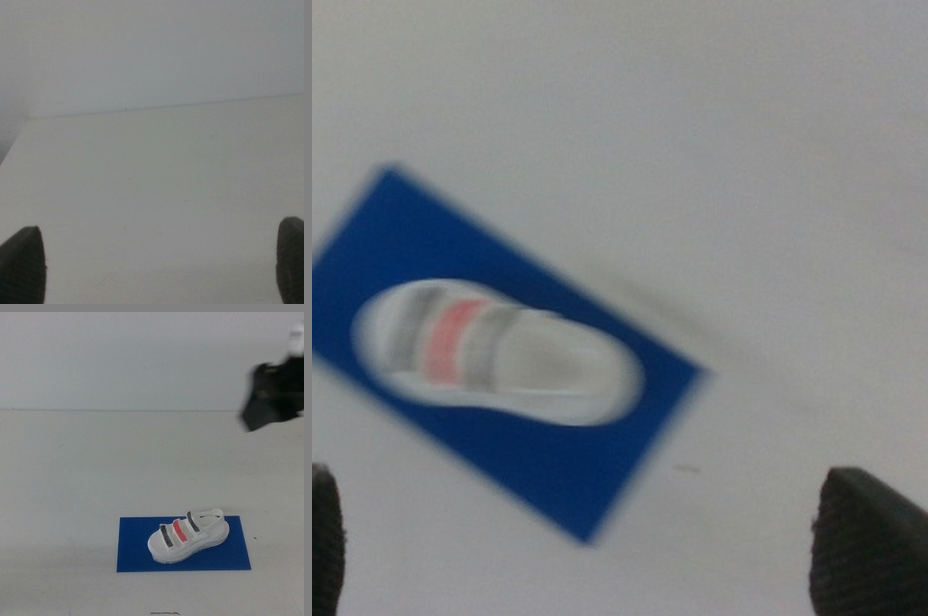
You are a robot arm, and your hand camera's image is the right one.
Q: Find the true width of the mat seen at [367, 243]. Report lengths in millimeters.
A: Probably around 100 mm.
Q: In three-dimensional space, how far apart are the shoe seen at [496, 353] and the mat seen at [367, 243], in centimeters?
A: Best guess: 9.5 cm.
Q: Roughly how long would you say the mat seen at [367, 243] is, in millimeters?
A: It comes to about 191 mm.
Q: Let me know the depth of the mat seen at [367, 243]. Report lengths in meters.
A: I'd say 0.398 m.
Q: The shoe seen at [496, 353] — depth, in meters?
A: Somewhere near 0.358 m.
